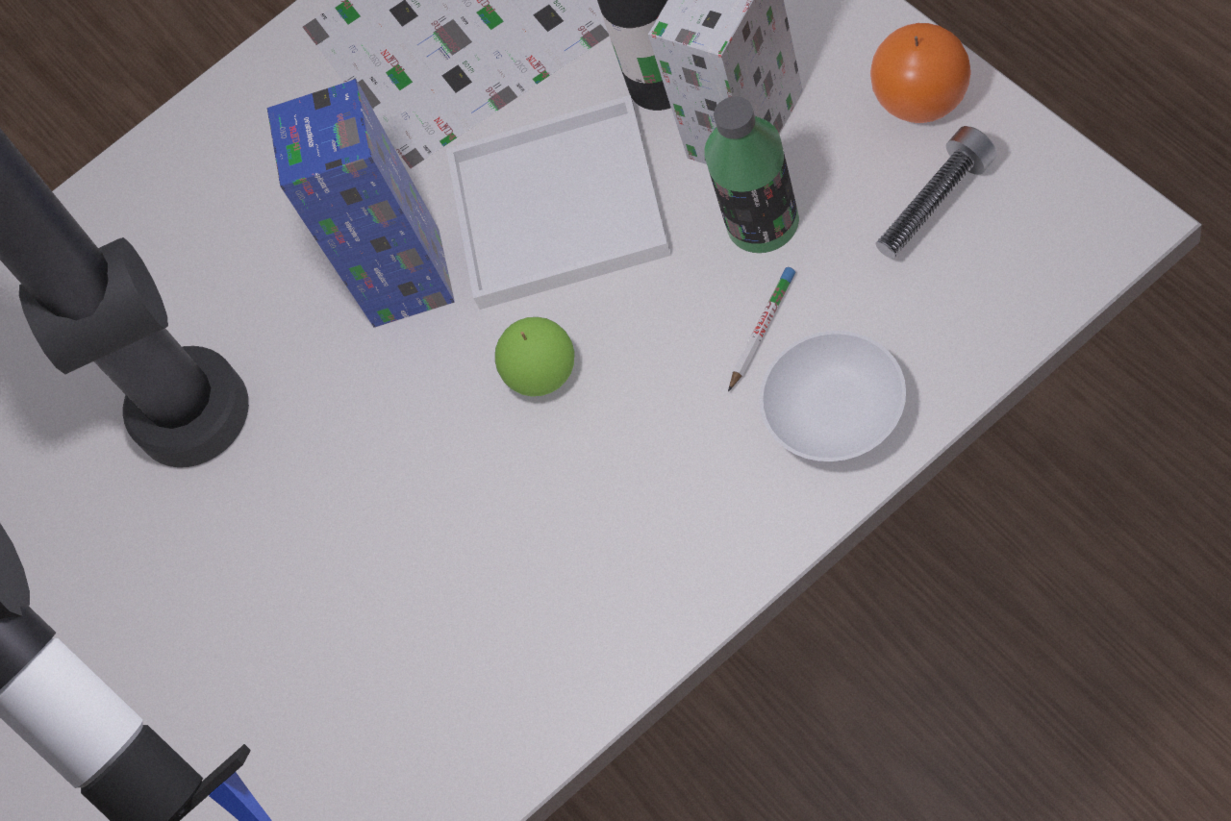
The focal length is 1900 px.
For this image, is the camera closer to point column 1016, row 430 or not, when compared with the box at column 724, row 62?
no

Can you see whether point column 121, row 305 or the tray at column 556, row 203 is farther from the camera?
tray at column 556, row 203

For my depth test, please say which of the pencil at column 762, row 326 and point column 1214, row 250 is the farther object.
point column 1214, row 250

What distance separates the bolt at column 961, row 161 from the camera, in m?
1.53

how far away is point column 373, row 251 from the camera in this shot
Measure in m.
1.52

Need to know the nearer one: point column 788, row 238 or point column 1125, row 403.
point column 788, row 238

